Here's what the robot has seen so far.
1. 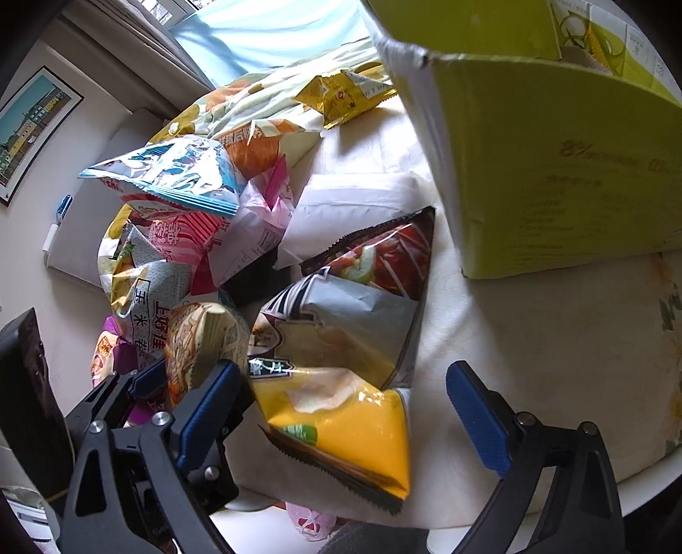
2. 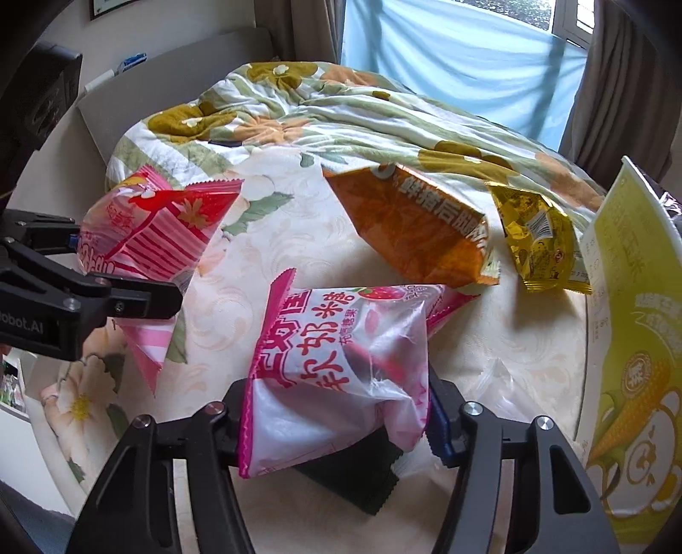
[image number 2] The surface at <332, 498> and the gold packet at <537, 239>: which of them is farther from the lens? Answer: gold packet at <537, 239>
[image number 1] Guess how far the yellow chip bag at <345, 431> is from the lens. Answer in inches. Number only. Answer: 3.6
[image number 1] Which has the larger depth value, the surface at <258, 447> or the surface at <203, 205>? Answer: surface at <258, 447>
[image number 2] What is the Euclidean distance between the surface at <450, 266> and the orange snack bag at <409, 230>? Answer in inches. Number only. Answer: 1.1
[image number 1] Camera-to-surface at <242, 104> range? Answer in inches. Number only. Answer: 29.9
